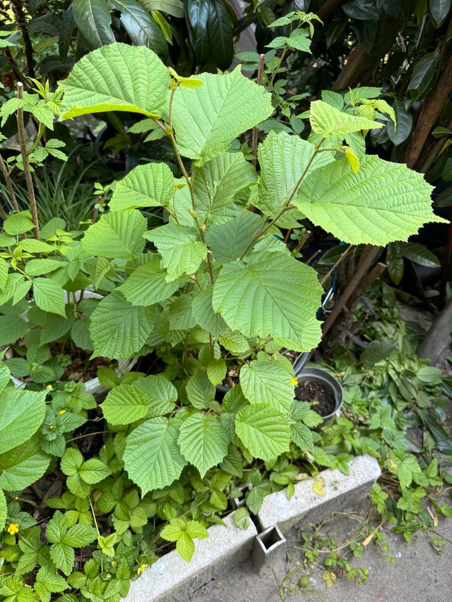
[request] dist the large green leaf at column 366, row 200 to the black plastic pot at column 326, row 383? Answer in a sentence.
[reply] Between the large green leaf at column 366, row 200 and the black plastic pot at column 326, row 383, the distance is 72.1 centimeters.
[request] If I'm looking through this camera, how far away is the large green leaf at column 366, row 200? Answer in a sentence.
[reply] The large green leaf at column 366, row 200 is at a depth of 56.8 centimeters.
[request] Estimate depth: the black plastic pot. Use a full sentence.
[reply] The distance between the camera and the black plastic pot comes out to 120.8 centimeters.
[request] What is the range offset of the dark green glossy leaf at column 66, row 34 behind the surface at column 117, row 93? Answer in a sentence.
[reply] Relative to the camera, the dark green glossy leaf at column 66, row 34 is deeper than the surface at column 117, row 93 by 43.5 centimeters.
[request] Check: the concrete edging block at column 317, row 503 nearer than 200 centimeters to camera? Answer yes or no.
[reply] yes
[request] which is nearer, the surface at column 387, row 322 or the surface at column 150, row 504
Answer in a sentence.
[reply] Weighing the surface at column 387, row 322 against the surface at column 150, row 504 for camera distance, the nearer is the surface at column 150, row 504.
